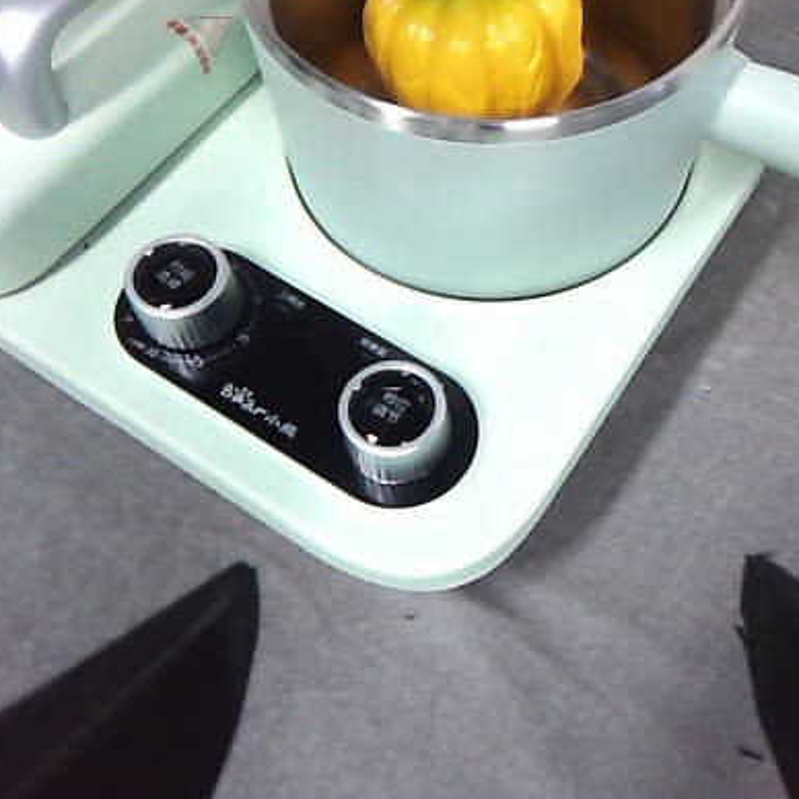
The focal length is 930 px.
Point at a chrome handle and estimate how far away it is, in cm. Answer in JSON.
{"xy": [23, 19], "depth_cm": 28.6}
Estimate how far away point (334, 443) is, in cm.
29.2
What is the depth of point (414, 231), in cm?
29.3
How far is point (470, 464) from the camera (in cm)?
29.0
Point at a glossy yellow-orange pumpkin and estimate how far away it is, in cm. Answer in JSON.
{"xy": [472, 9], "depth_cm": 31.5}
